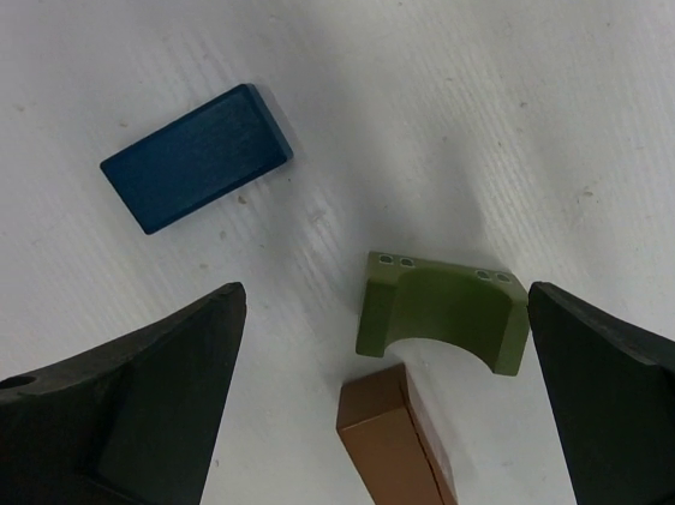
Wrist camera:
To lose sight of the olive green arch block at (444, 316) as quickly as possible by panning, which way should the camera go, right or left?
left

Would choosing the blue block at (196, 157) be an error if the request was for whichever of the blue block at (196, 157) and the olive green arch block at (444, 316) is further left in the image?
no

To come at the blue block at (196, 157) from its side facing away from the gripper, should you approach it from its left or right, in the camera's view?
left

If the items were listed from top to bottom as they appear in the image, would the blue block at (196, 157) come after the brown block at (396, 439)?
no

